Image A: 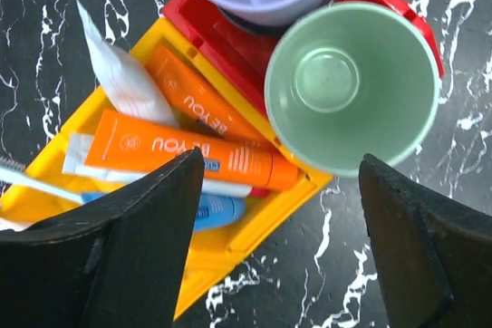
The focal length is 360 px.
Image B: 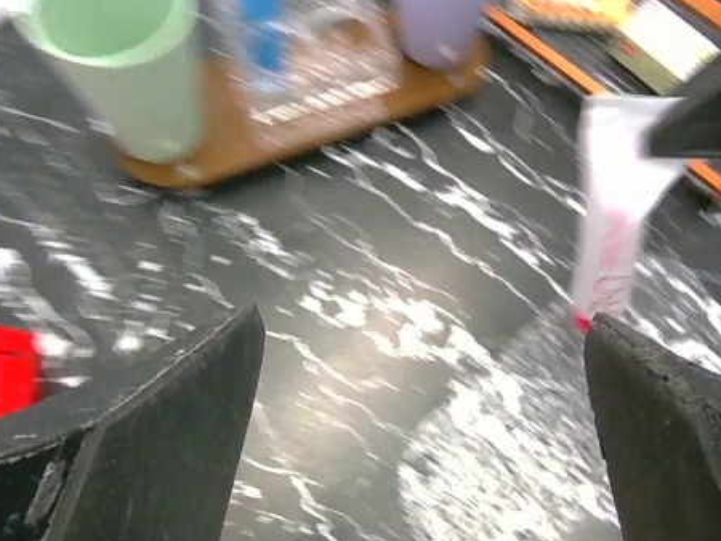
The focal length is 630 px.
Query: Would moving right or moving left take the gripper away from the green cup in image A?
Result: Left.
